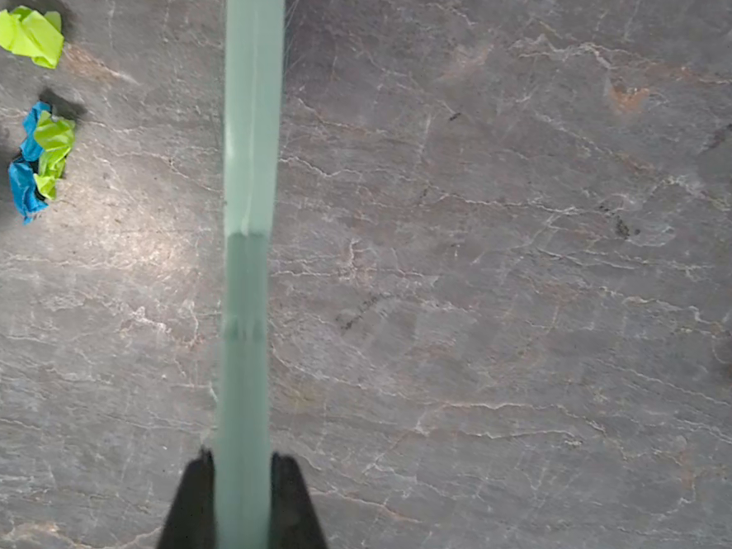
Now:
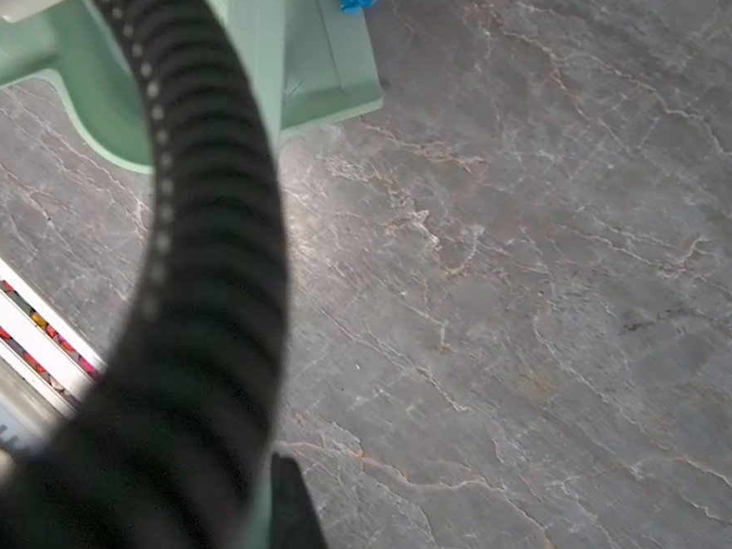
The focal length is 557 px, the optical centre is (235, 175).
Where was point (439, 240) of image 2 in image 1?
[165, 324]
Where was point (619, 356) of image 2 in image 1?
[351, 351]
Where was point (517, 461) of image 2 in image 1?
[330, 462]
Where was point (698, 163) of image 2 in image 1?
[315, 190]
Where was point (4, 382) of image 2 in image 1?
out of view
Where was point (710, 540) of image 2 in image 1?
[506, 455]
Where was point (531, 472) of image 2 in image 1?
[346, 467]
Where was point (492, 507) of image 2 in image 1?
[335, 507]
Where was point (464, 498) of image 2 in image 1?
hidden
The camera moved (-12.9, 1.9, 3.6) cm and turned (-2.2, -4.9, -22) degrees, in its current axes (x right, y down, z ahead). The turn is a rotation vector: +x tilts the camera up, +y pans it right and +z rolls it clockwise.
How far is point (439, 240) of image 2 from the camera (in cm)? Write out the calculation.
Match in image 1: (165, 324)
Lens distortion: small, but non-square pixels can throw off triangulation
Depth ~ 25.9 cm
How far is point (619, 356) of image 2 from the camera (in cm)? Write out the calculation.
Match in image 1: (351, 351)
Lens distortion: small, but non-square pixels can throw off triangulation
Depth ~ 26.3 cm
